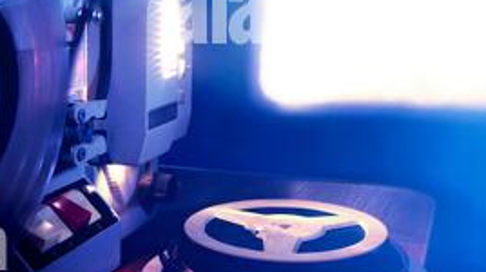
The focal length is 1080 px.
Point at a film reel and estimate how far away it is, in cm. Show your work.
Position in the image: (281, 251)
Edge pixels: (144, 269), (401, 251)
Size in the image = sqrt((401 - 144)^2 + (269 - 251)^2) = 258 px
Real size: about 12.0 cm
Distance from the camera = focal length * real size / size in the image = 1080 * 12.0 / 258 = 50.2 cm
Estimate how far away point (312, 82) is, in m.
0.749
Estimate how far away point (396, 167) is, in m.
0.741
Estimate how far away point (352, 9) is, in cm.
74.0
